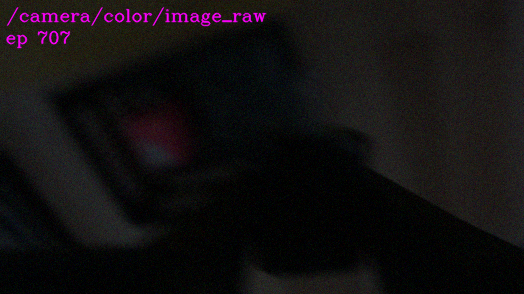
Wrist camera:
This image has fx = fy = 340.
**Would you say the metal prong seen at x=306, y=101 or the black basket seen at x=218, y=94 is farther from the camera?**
the black basket

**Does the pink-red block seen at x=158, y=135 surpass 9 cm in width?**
nope

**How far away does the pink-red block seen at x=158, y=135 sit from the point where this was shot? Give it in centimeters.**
22.7 cm

